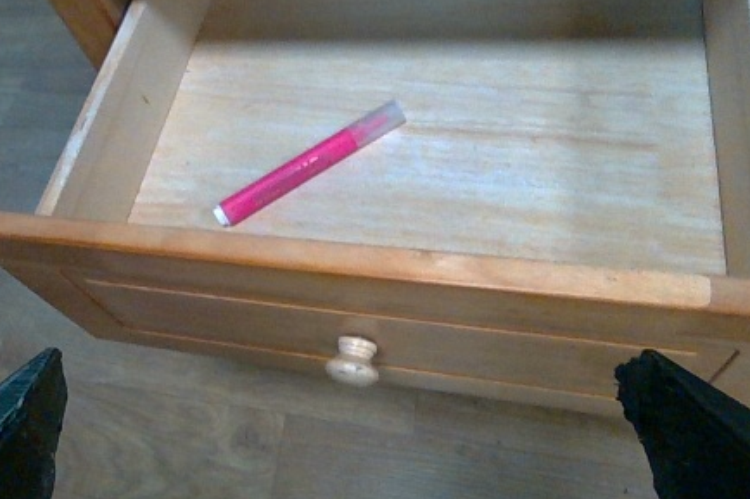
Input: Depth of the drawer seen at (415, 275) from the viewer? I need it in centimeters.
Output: 25.5 cm
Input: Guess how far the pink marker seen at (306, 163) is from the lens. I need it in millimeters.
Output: 407 mm
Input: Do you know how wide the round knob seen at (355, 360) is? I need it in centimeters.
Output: 2.2 cm
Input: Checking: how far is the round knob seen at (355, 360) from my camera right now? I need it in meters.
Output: 0.313 m
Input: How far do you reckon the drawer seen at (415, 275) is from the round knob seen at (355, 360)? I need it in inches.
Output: 2.9 in
